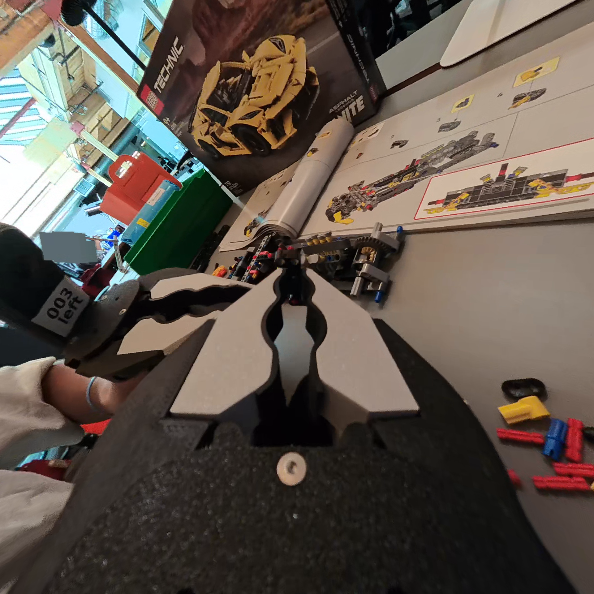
Query: Camera distance of pixel <298, 350>, in inches?
Result: approximately 8.8 inches
Query: What is the range offset of pixel <554, 488> behind pixel <272, 583>, in inches?
Result: approximately 2.3 inches
Query: How far is pixel <224, 281> from me, looking through this camera, in inches?
Result: approximately 6.8 inches
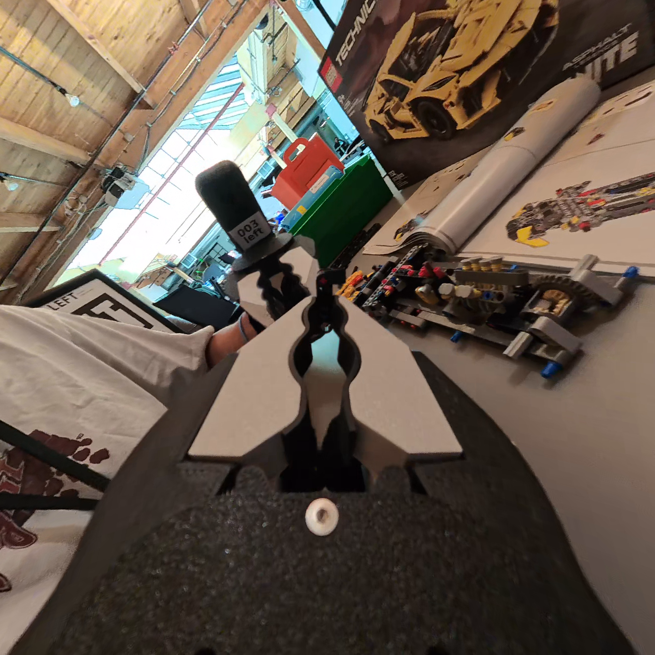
Query: Camera distance of pixel <212, 175>, in inches?
Result: approximately 9.6 inches
Query: What is the range offset of pixel <619, 18> behind pixel <486, 462>, in inches?
Result: approximately 6.8 inches
Query: How far is pixel <617, 396> from me, looking through this camera, in inches?
Result: approximately 4.7 inches
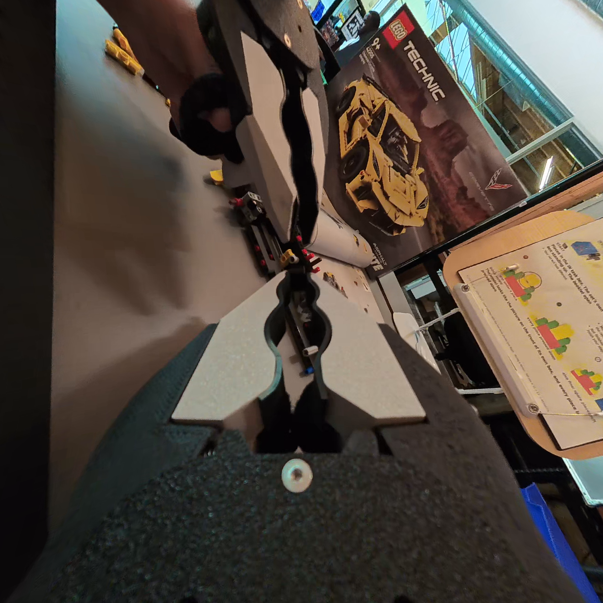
Query: Camera distance of pixel <326, 287>, in inches?
Result: approximately 4.6 inches
Query: How far is pixel <414, 274> from me, looking through this camera, in inches?
Result: approximately 99.7 inches
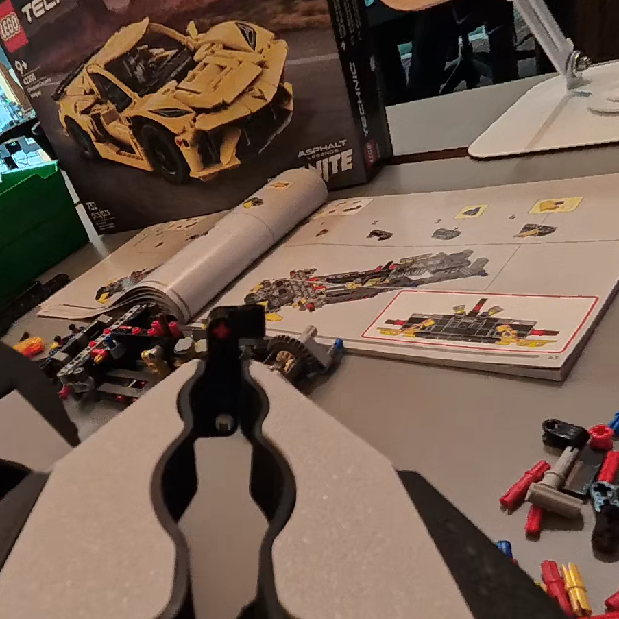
Query: Camera distance of pixel <83, 571>, in inches?
Result: approximately 2.6 inches
Query: How far is pixel <237, 3> from me, looking through this camera, in inches?
Result: approximately 20.2 inches
